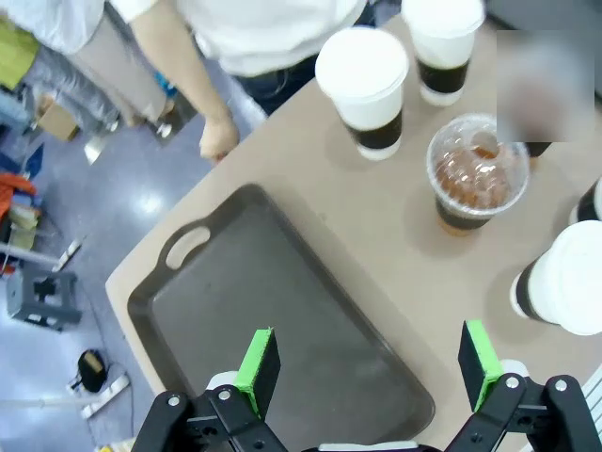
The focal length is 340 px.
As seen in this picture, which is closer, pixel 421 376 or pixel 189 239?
pixel 421 376

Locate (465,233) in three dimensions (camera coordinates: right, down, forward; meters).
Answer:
(0.191, 0.002, 0.366)

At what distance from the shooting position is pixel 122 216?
5.772 ft

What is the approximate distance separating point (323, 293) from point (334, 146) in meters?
0.20

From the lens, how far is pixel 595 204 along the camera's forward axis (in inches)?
10.55

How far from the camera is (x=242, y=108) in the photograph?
166.4 centimetres

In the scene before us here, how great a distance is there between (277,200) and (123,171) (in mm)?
1752

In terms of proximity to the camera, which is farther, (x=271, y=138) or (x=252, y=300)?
(x=271, y=138)

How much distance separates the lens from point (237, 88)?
5.625ft

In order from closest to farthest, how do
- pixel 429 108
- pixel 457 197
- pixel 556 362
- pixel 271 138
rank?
pixel 457 197, pixel 556 362, pixel 429 108, pixel 271 138

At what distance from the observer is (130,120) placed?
5.928 feet

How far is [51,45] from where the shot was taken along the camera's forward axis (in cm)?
108.5

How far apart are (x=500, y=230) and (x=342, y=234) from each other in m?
0.20

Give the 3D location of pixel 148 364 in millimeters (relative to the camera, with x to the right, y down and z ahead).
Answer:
(-241, 211, 473)

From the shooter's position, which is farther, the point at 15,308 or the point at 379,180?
the point at 15,308

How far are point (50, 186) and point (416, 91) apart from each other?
273.2 cm

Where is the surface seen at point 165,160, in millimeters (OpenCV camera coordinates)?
(-747, -386, 1750)

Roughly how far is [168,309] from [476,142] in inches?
18.32

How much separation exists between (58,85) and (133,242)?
107.5cm

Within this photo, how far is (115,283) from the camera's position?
543mm

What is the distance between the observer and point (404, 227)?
0.41 metres

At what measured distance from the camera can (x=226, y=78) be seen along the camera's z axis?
5.808ft

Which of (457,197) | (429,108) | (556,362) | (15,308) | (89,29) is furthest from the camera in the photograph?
(15,308)
